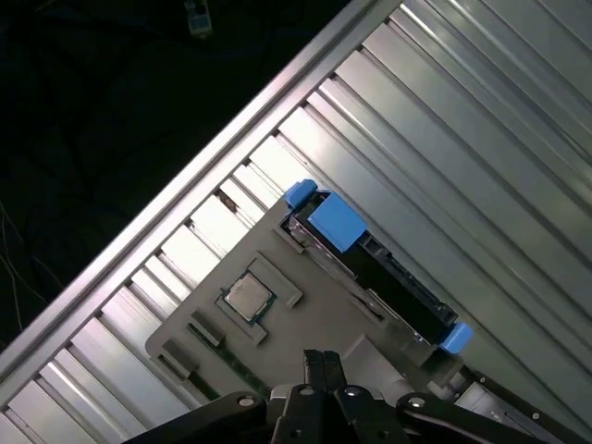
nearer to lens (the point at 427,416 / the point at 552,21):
the point at 427,416
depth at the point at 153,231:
34 cm
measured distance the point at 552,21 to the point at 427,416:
43 cm
